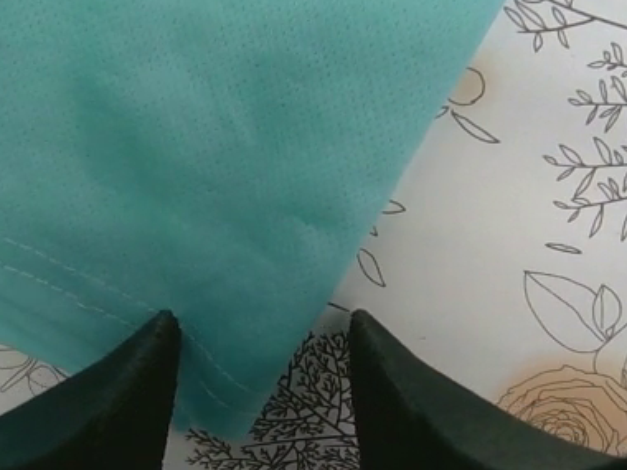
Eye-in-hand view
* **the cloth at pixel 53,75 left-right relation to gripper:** left
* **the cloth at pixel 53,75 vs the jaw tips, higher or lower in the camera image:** higher
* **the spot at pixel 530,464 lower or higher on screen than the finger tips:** lower
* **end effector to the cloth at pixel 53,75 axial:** 36 mm
